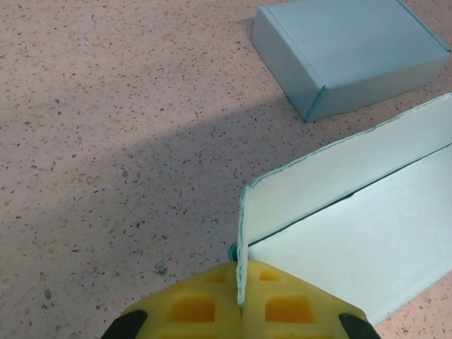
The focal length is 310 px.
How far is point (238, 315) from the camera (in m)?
0.06
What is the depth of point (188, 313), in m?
0.07
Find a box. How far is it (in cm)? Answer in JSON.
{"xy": [343, 52], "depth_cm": 25.2}
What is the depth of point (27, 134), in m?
0.22
